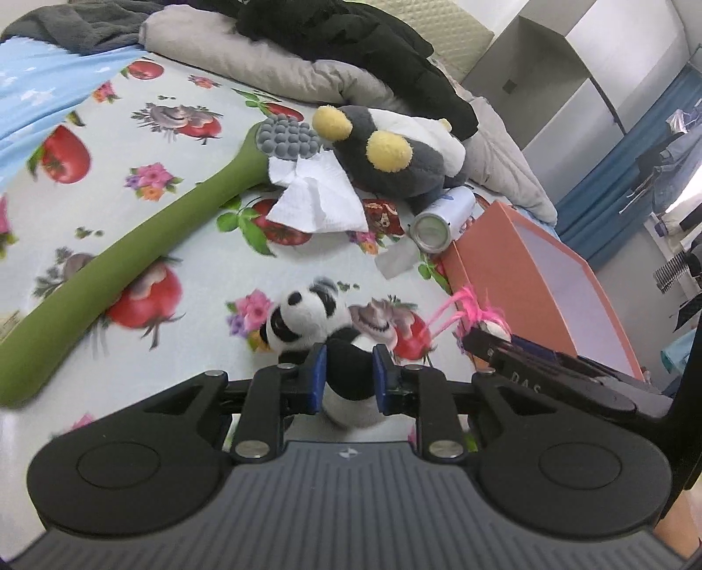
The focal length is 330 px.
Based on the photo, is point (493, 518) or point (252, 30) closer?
point (493, 518)

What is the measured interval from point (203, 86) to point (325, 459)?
529 millimetres

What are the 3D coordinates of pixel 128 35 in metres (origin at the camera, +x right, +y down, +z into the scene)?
(-0.420, -0.456, 0.384)

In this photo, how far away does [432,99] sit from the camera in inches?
22.08

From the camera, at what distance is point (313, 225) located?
0.978 feet

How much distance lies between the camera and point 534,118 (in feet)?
5.535

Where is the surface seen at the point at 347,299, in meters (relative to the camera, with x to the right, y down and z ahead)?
(-0.003, 0.022, 0.321)

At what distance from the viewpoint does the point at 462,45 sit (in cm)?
155.2

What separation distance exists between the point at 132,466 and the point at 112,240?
9.58 inches

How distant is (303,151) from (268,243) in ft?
0.427

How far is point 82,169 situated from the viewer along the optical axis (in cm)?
22.6

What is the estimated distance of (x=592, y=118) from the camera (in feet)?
5.065

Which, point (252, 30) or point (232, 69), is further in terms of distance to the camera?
point (252, 30)

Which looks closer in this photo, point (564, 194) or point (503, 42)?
point (503, 42)

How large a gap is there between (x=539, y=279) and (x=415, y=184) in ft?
0.657

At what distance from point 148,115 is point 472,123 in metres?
0.605

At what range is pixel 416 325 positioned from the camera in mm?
347

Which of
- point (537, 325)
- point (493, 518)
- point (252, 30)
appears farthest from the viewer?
point (252, 30)

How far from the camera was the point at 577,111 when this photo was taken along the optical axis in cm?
150.4

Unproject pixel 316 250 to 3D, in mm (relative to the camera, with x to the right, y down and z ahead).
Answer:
(-35, -27, 339)

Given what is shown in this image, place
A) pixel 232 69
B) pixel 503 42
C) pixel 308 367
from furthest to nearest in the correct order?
1. pixel 503 42
2. pixel 232 69
3. pixel 308 367

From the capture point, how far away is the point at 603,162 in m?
1.821

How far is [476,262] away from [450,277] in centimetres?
4.7
